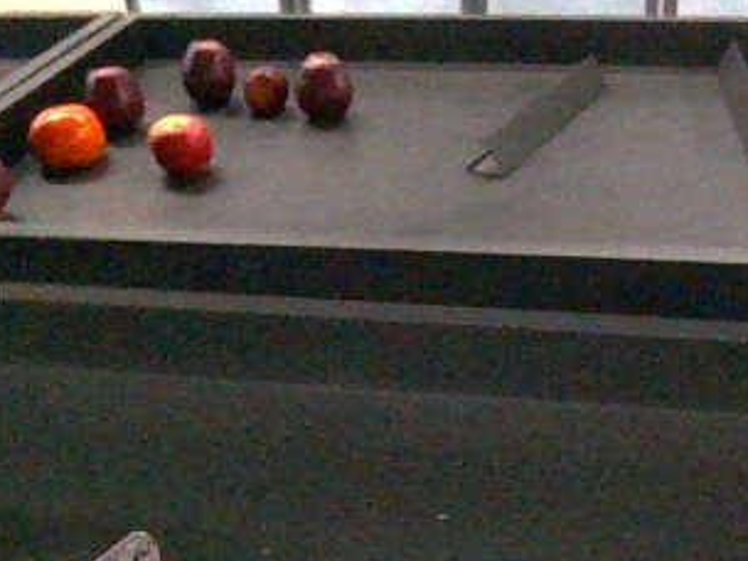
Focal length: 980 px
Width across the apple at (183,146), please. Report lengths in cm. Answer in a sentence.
Side to side, the width of the apple at (183,146) is about 7.2cm.
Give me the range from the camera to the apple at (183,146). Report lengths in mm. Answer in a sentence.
Seen from the camera, the apple at (183,146) lies at a depth of 1161mm.
